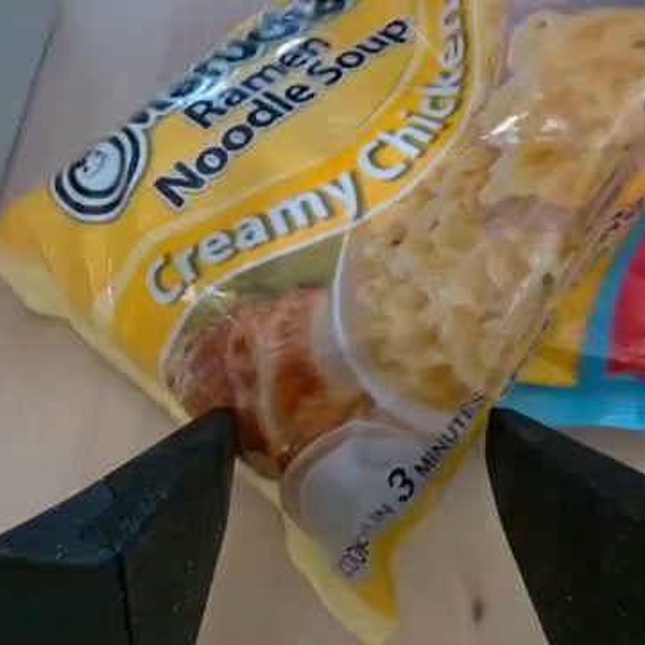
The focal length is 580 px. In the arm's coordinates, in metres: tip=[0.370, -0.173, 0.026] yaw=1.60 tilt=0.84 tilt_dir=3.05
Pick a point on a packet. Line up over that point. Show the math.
Packet: pixel (344, 511)
Going straight down, the gripper lands at: (357, 429)
Error right in the image ≈ -0.003 m
Error up in the image ≈ -0.015 m
Image right, in the arm's axes = (cos(yaw), sin(yaw)) = (cos(1.60), sin(1.60)) = (-0.029, 1.000)
Image up, in the arm's axes = (-sin(yaw), cos(yaw)) = (-1.000, -0.029)
Move = error right × image right + error up × image up = -0.003 × (-0.029, 1.000) + (-0.015) × (-1.000, -0.029) = (0.015, -0.003) m
Target = tip + move = (0.370, -0.173) + (0.015, -0.003) = (0.385, -0.176) m
Length of the move = √(0.015² + (-0.003)²) = 0.015 m
Already lined up (within 0.02 m)? 0.015 < 0.02, so yes
